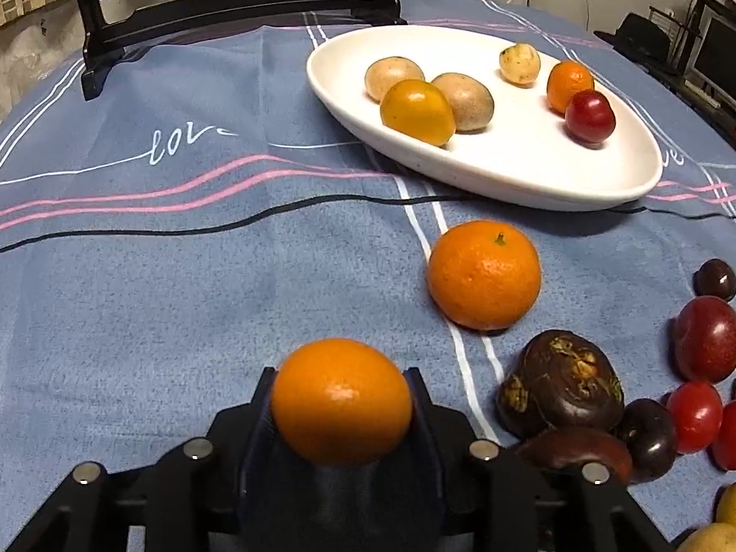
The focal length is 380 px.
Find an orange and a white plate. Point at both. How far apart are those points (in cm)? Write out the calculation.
Orange: at (340, 402), depth ≈ 9.0 cm
White plate: at (524, 160), depth ≈ 20.4 cm
Difference in the image plane ≈ 15.1 cm
Depth difference = 20.4 - 9.0 = 11.4 cm
Total distance = √(difference in the image plane² + depth difference²) = √(15.1² + 11.4²) = 18.9 cm
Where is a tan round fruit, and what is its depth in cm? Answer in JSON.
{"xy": [472, 104], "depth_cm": 20.2}
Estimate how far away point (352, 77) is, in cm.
24.8
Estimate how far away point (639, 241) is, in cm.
17.0
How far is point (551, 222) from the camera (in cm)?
17.5
